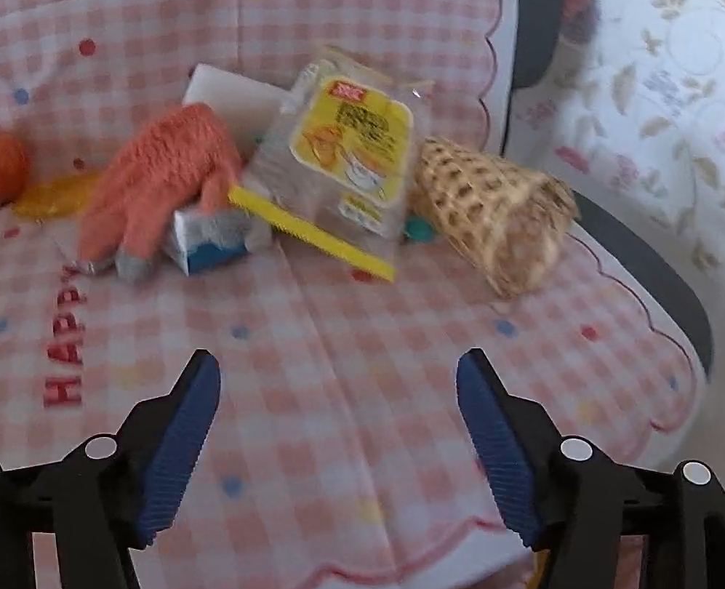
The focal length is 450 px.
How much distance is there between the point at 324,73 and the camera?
0.340 metres

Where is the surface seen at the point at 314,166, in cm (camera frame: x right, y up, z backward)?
(-3.0, 7.9, -27.0)

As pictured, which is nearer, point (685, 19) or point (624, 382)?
point (624, 382)

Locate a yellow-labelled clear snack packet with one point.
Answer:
[354, 147]

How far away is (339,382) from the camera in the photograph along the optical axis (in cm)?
22.5

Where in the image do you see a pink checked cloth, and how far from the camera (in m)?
(332, 406), 0.214 m

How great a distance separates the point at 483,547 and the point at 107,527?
0.651 feet

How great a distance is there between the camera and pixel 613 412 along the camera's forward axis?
0.829ft

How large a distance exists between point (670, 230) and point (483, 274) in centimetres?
47.2

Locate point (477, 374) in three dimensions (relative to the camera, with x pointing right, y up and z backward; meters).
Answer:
(0.027, -0.019, -0.103)

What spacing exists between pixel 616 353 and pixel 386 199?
203mm

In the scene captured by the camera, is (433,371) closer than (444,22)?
Yes

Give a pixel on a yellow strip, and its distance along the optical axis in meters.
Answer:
(310, 238), 0.260 meters

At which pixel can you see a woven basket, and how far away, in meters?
(499, 213), 0.268 meters

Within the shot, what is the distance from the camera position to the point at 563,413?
0.247m

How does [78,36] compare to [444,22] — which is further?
[444,22]

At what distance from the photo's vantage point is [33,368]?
0.627ft

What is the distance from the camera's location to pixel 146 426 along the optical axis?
0.079 metres

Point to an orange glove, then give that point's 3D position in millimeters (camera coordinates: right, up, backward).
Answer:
[165,187], at (-115, 61, -239)

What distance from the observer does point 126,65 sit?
292 millimetres

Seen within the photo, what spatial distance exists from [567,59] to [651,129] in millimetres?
187

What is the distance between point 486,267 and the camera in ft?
0.946
